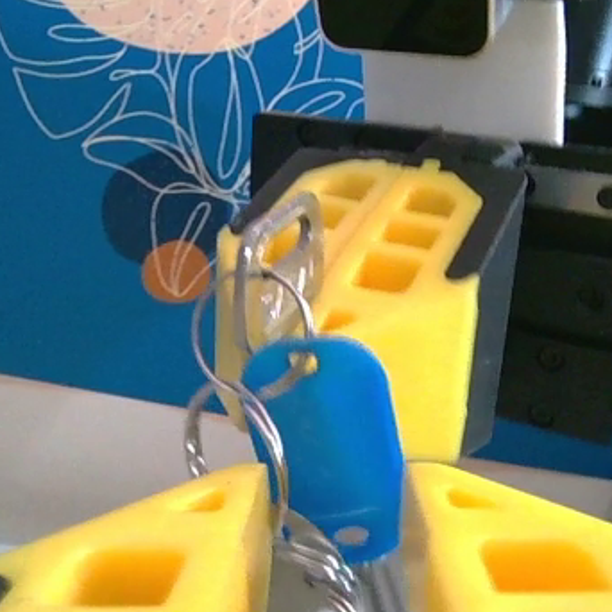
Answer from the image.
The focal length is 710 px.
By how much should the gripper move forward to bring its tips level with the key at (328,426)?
around 1.0 cm
